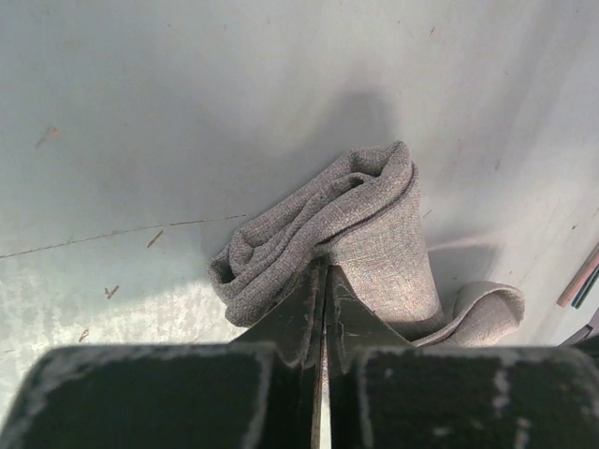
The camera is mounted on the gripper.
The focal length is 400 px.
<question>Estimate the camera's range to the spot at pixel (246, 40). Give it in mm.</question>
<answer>104 mm</answer>
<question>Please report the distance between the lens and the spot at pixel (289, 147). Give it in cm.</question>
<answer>13 cm</answer>
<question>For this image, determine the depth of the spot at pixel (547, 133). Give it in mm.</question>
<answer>226 mm</answer>
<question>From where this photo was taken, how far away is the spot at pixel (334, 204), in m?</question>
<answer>0.13 m</answer>
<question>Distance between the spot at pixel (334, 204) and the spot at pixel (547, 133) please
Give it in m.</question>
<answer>0.17 m</answer>
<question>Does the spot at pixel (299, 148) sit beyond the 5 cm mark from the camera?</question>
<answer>yes</answer>
